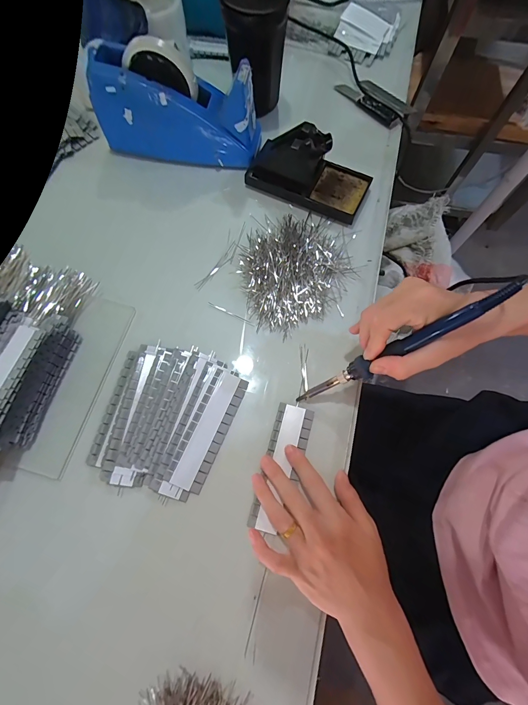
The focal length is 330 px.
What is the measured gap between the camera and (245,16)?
1.279ft

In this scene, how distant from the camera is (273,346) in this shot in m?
0.382

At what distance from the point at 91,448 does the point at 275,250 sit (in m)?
0.311

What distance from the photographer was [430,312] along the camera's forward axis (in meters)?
0.272

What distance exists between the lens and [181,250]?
430 millimetres

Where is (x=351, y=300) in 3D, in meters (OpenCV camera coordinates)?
(0.108, -0.064, 0.404)

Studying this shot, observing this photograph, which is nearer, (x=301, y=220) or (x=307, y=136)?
(x=307, y=136)

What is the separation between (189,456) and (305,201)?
13.85 inches

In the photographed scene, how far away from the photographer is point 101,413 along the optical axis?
0.356 metres

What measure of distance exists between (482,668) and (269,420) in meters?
0.331

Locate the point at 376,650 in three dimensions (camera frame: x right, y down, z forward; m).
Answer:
(0.091, 0.242, 0.265)

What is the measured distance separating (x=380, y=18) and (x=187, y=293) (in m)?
0.590

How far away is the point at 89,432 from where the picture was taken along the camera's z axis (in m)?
0.349

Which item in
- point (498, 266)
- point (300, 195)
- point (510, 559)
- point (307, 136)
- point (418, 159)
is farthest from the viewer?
point (498, 266)

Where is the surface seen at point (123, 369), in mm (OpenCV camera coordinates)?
(-160, 19, 371)

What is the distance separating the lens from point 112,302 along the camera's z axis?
394 mm

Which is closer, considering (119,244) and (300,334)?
(300,334)

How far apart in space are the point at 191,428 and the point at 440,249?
0.819m

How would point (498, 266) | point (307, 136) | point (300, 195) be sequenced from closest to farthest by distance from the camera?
point (307, 136)
point (300, 195)
point (498, 266)

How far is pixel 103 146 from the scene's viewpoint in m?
0.478

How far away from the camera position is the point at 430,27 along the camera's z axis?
0.849 metres

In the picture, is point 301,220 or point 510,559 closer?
point 510,559

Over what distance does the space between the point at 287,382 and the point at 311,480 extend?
10.6 centimetres
